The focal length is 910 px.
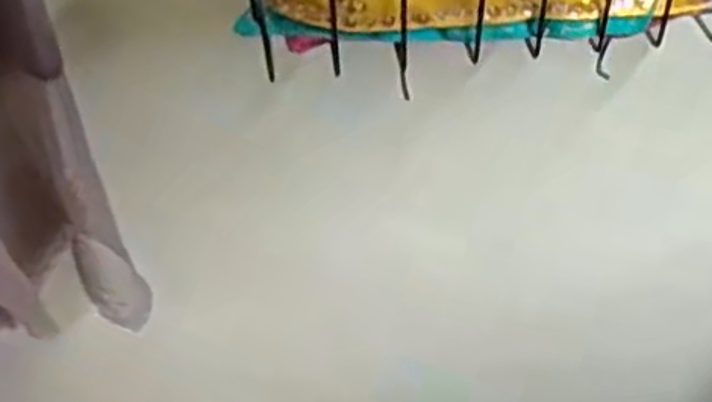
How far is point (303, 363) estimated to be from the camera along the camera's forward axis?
79.2cm

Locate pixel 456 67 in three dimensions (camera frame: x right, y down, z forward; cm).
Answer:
(5.7, -7.6, 50.9)

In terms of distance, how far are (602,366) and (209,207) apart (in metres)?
0.378

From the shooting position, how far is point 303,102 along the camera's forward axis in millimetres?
520

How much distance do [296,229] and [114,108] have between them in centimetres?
19.3

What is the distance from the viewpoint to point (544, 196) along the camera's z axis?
0.632m

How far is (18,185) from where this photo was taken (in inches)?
20.68

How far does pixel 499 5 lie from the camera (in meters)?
0.342

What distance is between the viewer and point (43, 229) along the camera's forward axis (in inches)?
22.10

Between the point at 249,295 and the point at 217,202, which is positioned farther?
the point at 249,295

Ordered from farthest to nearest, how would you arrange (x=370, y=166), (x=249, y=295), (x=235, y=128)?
(x=249, y=295)
(x=370, y=166)
(x=235, y=128)

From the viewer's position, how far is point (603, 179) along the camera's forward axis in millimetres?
624

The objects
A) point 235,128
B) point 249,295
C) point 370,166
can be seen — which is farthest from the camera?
point 249,295

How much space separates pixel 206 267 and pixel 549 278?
0.855 feet

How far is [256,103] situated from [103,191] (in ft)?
0.302

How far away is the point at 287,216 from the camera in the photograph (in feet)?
2.034

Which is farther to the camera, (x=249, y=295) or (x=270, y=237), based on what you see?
(x=249, y=295)

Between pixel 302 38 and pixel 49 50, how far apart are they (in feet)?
0.453

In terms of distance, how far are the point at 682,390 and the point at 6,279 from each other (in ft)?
1.847

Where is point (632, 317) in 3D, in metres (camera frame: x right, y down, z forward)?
(0.225, 0.095, 0.726)

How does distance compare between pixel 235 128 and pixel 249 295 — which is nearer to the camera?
pixel 235 128

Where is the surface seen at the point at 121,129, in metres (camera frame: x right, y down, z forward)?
(-0.119, -0.037, 0.485)

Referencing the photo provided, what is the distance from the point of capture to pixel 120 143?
49.1cm
